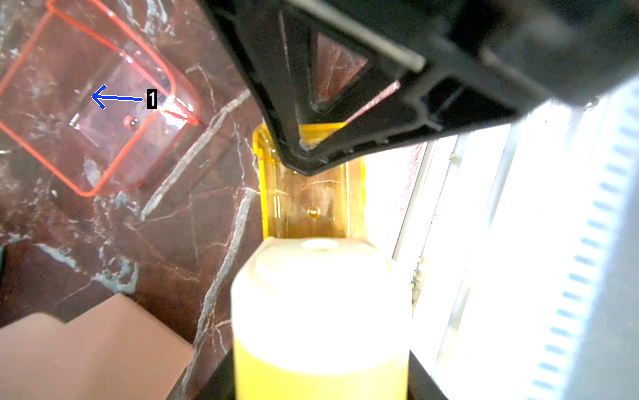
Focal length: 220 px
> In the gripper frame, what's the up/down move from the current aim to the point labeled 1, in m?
0.080 meters up
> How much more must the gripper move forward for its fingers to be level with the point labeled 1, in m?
0.065 meters
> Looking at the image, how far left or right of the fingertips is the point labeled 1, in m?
0.118 meters to the left
